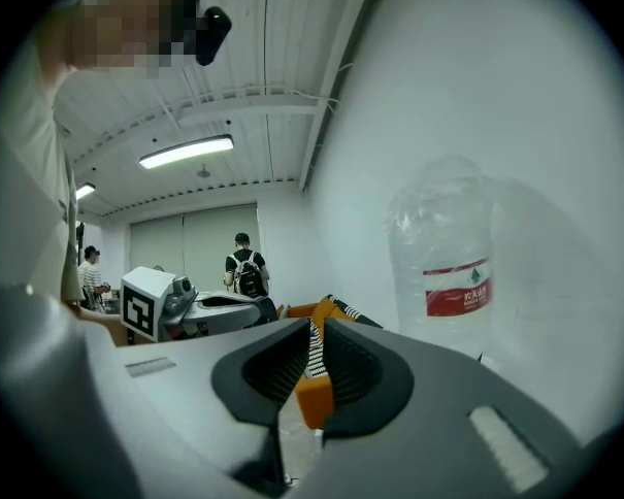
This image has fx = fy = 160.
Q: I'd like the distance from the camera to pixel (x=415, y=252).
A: Approximately 30.6 centimetres.
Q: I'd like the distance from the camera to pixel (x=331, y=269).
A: Approximately 223.5 centimetres.
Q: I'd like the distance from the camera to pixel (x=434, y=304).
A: Approximately 26.7 centimetres.
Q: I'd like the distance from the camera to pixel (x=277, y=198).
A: Approximately 313.4 centimetres.
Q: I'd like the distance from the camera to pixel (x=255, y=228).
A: Approximately 321.4 centimetres.
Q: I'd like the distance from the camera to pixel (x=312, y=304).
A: Approximately 247.0 centimetres.
